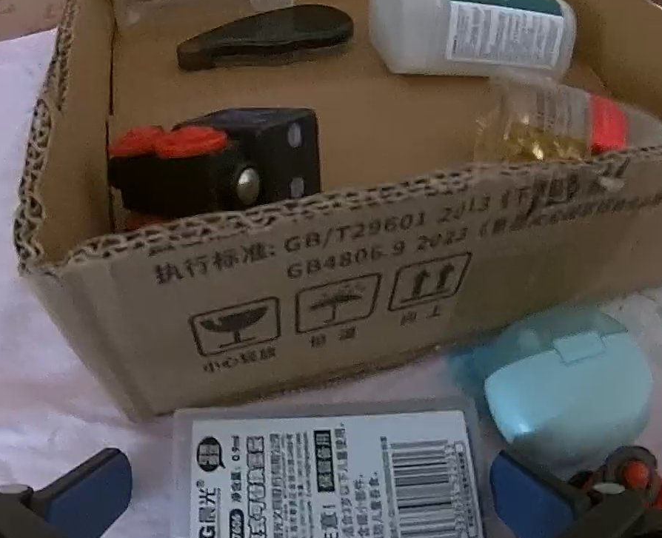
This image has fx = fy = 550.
Between the spot at 298,317 and the spot at 96,311, how far is it (millimeters)?
About 46 millimeters apart.
Check: the spot at 277,443 nearer than 74 millimeters to camera?
No
Find out if the spot at 44,454 is farther than 67 millimeters from the camera
Yes
what depth is the spot at 96,311 at
Give it in millimeters.
The spot at 96,311 sits about 101 millimeters away.
